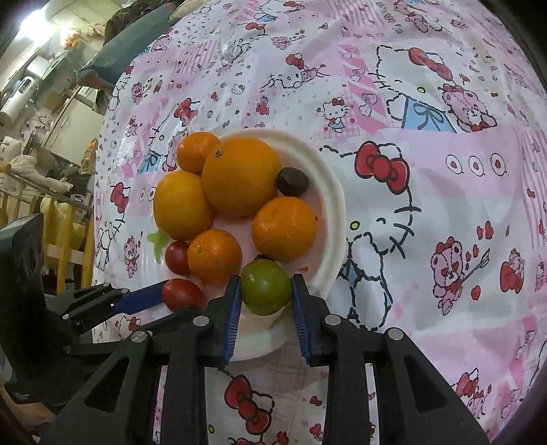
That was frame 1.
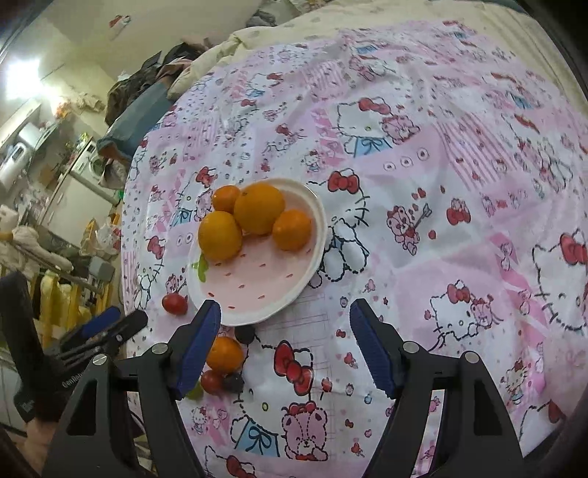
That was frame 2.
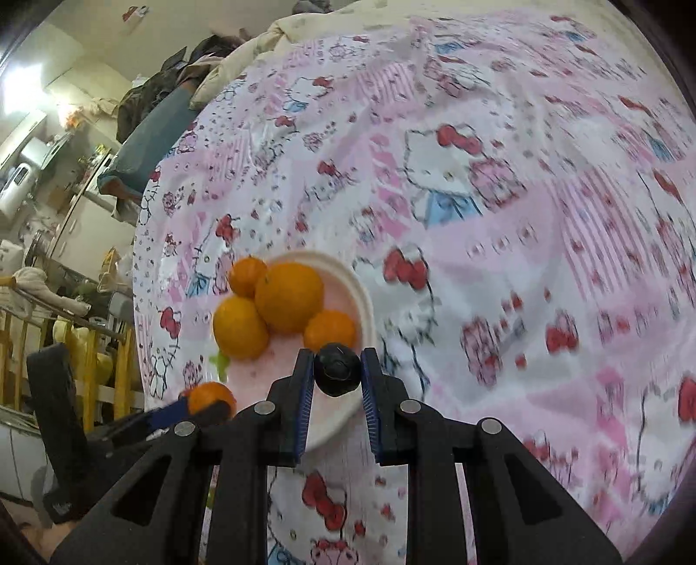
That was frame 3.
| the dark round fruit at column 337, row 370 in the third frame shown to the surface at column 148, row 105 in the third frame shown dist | 0.96 m |
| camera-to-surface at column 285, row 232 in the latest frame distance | 0.30 m |
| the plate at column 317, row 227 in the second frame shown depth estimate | 0.24 m |
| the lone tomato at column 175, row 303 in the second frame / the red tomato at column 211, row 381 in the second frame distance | 0.12 m |
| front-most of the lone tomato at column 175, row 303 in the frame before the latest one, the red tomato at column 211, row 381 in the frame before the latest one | The red tomato |
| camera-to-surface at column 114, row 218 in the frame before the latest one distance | 1.92 m |
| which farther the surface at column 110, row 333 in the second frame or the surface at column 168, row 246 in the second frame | The surface at column 168, row 246 in the second frame |
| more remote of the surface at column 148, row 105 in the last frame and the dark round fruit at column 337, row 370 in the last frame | The surface at column 148, row 105 in the last frame |
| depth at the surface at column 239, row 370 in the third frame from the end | 0.14 m |
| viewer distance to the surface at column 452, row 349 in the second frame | 0.13 m |
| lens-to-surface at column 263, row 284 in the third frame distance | 0.23 m |
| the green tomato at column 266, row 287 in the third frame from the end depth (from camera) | 0.11 m |
